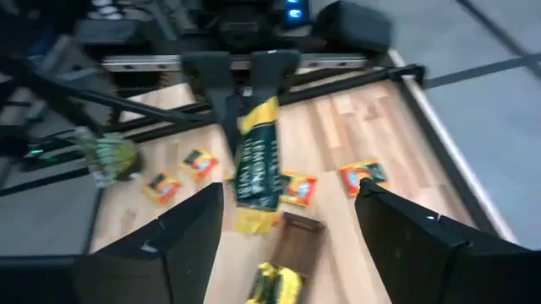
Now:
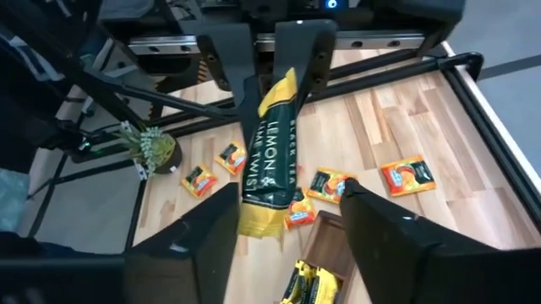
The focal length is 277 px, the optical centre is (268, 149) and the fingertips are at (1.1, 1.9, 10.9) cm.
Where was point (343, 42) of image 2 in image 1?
[303, 62]
